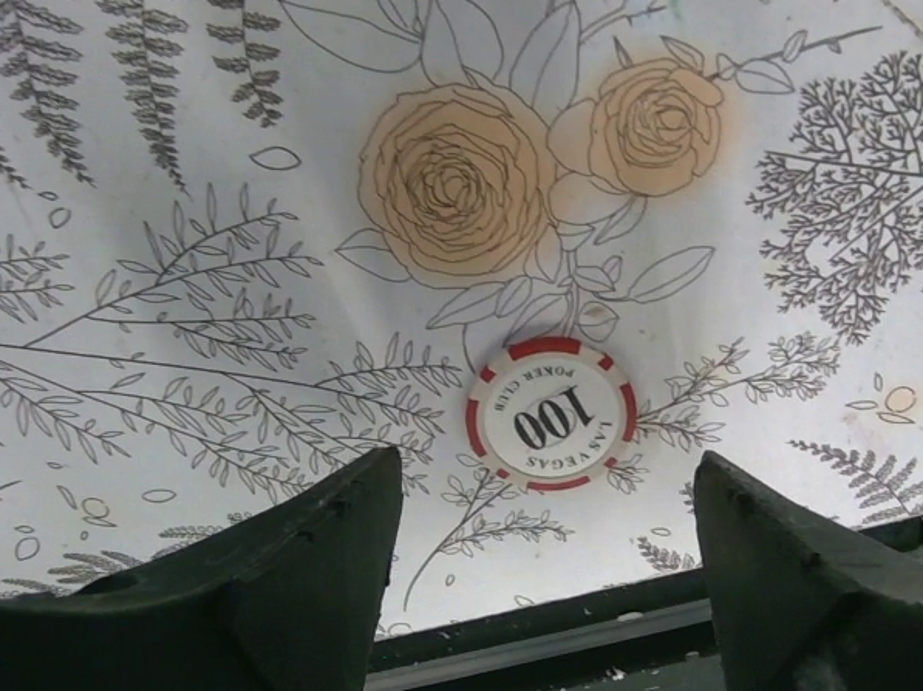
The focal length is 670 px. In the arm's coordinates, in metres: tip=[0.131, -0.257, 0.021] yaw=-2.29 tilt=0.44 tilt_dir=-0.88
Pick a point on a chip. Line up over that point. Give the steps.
Chip: pixel (551, 402)
Spot straight below the gripper: (538, 432)
Error right in the picture ≈ 0.003 m
Error up in the picture ≈ 0.009 m
Picture right, in the arm's axes = (cos(yaw), sin(yaw)) = (cos(-2.29), sin(-2.29)) = (-0.659, -0.752)
Picture up, in the arm's axes = (-sin(yaw), cos(yaw)) = (0.752, -0.659)
Move = error right * picture right + error up * picture up = 0.003 * (-0.659, -0.752) + 0.009 * (0.752, -0.659) = (0.005, -0.008) m
Goal = tip + move = (0.131, -0.257) + (0.005, -0.008) = (0.136, -0.265) m
Distance to move = sqrt(0.005^2 + (-0.008)^2) = 0.009 m
Lined up to begin with (within 0.02 m)? 0.009 < 0.02, so yes
